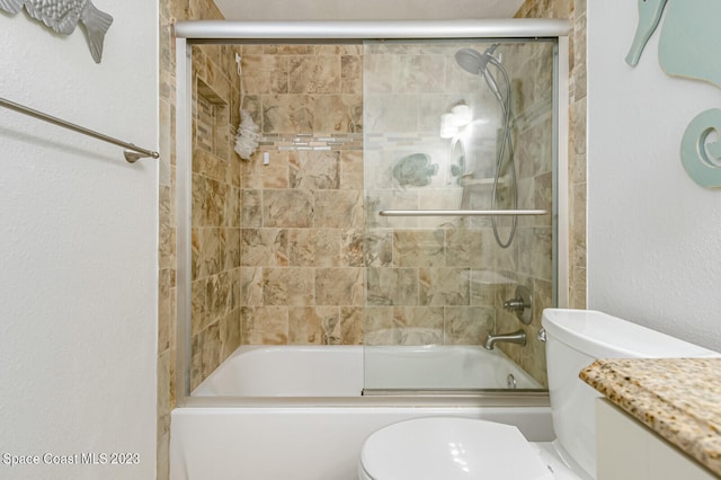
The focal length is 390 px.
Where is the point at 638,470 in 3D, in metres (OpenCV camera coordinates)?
(0.32, 0.26, 0.44)

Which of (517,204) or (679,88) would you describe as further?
(517,204)

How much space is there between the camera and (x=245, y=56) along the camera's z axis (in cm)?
242

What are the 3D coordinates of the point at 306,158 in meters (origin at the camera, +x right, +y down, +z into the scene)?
(-0.34, -0.51, 2.45)

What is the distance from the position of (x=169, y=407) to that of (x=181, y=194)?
820 millimetres

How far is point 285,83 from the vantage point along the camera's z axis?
8.00 ft

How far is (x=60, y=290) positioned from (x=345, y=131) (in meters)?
1.82

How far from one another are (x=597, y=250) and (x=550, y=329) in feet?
1.44

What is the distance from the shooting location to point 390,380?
5.11ft

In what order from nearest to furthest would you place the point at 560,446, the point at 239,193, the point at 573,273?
the point at 560,446 < the point at 573,273 < the point at 239,193

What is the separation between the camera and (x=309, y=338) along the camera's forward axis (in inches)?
96.7

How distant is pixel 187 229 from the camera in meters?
1.58

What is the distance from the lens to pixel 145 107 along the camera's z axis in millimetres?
1308

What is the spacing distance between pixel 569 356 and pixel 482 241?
0.60 m

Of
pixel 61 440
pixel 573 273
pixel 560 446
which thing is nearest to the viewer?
pixel 61 440

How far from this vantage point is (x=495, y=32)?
4.90 feet

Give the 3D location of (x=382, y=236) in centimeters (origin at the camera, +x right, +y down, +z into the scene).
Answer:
(9, -2, 156)

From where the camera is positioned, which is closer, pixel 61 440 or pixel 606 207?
pixel 61 440

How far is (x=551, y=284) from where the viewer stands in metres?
1.58

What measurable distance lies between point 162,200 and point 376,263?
842 mm

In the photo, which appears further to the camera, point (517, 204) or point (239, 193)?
point (239, 193)

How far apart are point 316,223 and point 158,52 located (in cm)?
129

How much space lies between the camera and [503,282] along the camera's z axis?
158 centimetres
